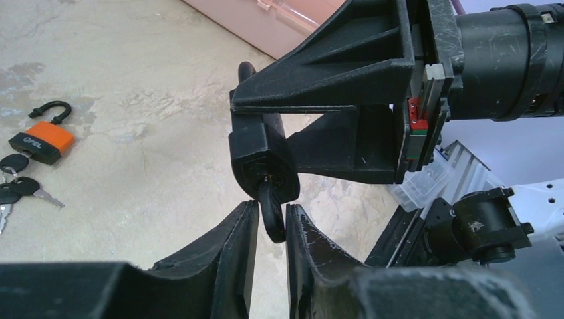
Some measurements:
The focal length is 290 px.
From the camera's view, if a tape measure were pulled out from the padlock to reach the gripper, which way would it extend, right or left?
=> right
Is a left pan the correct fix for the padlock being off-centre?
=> yes
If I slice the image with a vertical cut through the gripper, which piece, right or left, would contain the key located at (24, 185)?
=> left
